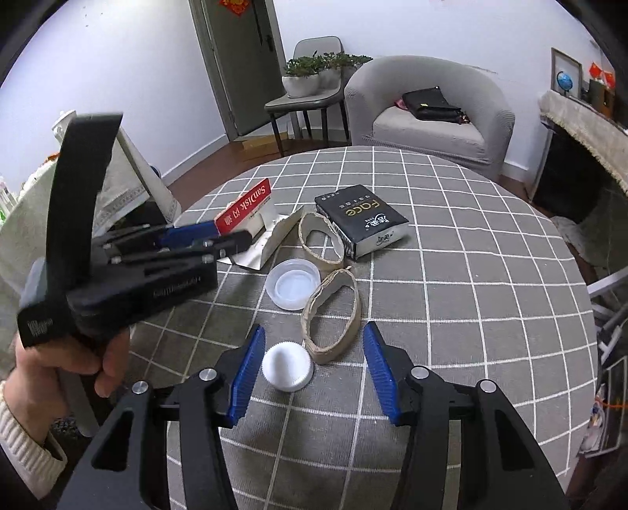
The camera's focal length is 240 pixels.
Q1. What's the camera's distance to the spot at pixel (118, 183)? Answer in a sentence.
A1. The spot at pixel (118, 183) has a depth from the camera of 0.487 m.

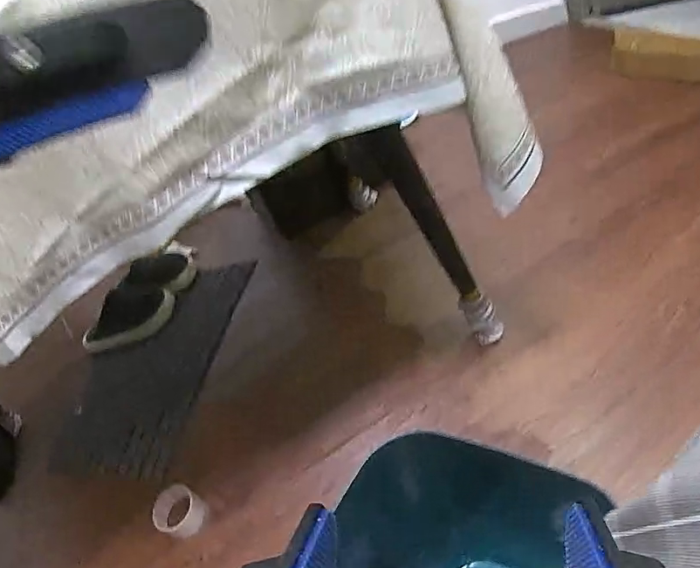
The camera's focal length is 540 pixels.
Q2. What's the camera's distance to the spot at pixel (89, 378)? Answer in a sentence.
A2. The spot at pixel (89, 378) has a depth from the camera of 1.199 m.

